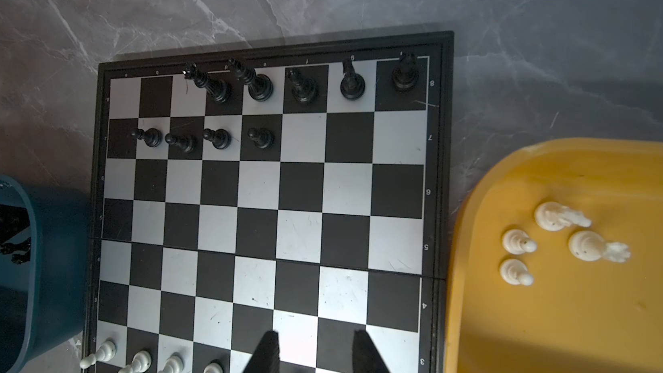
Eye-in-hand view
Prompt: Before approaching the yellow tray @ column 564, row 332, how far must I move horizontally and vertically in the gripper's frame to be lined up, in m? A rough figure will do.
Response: 0.17 right; 0.07 down

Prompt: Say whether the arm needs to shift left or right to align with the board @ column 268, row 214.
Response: left

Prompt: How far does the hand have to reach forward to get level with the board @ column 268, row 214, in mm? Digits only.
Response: 123

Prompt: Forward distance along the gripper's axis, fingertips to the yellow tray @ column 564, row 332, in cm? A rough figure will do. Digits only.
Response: 6

